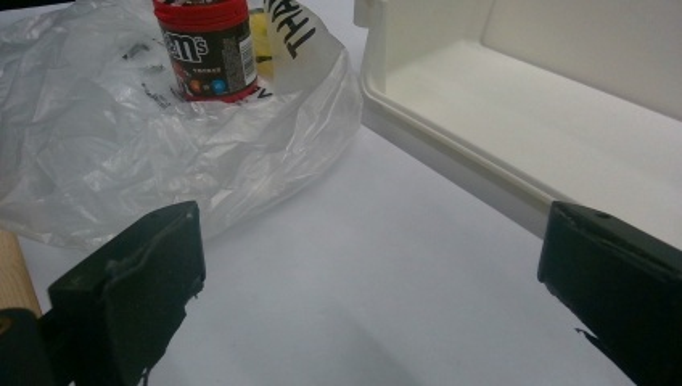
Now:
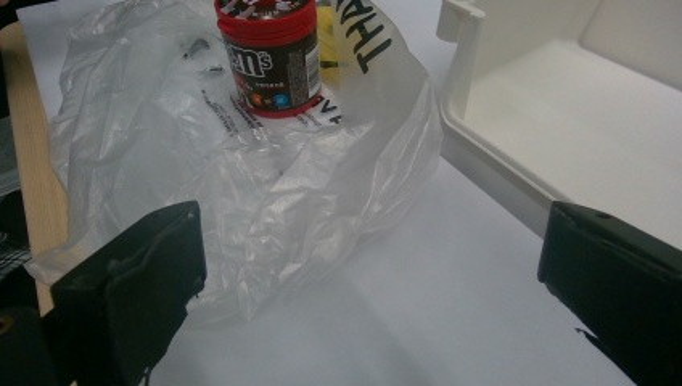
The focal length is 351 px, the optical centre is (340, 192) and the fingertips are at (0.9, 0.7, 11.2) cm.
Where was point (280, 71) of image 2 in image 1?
[215, 56]
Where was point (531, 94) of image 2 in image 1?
[443, 79]
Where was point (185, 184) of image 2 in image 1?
[123, 146]
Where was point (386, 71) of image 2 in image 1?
[312, 53]
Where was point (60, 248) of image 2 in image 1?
out of view
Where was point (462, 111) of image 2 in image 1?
[381, 87]
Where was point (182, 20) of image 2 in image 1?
[121, 20]
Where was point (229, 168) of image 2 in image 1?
[166, 129]
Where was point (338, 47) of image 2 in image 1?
[271, 43]
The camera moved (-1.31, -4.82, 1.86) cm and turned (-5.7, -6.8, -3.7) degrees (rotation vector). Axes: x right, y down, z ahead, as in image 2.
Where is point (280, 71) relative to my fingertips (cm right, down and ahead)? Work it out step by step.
Same point in image 1: (215, 56)
Lens distortion: small
With the camera's turn undone = (215, 56) rotated by (5.7, 6.8, 3.7) degrees = (266, 13)
Parallax in y = 13 - 71 = -58 px
Pixels from centre = 13 - 192 = -179 px
Depth = (focal length * move down - pixels from centre * move ahead) / parallax = (351 * (-4.82) - (-179) * 1.86) / (-58) = (-1691.82 - (-332.94)) / (-58) = -1358.88 / (-58) = 23.4 cm
Right of the camera = (x - centre x) * depth / focal length = (280 - 340) * 23.4 / 351 = -4.0 cm
Down from the camera = (y - centre y) * depth / focal length = (71 - 192) * 23.4 / 351 = -8.1 cm
From the fingertips = (right, down, depth) - fingertips = (-4.0, -8.1, 23.4) - (0.9, 0.7, 11.2) = (-4.9, -8.8, 12.2) cm
Would the fingertips close on that exact spot? no
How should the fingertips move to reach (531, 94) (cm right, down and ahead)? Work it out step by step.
Same point in image 1: (443, 79)
Lens distortion: small
With the camera's turn undone = (443, 79) rotated by (5.7, 6.8, 3.7) degrees = (504, 42)
Parallax in y = 42 - 94 = -52 px
Pixels from centre = 42 - 192 = -150 px
Depth = (focal length * move down - pixels from centre * move ahead) / parallax = (351 * (-4.82) - (-150) * 1.86) / (-52) = (-1691.82 - (-279)) / (-52) = -1412.82 / (-52) = 27.2 cm
Right of the camera: about 15.0 cm
Down from the camera: about -7.7 cm
From the fingertips = (right, down, depth) - fingertips = (15.0, -7.7, 27.2) - (0.9, 0.7, 11.2) = (14.1, -8.4, 16.0) cm
Would the fingertips close on that exact spot? no
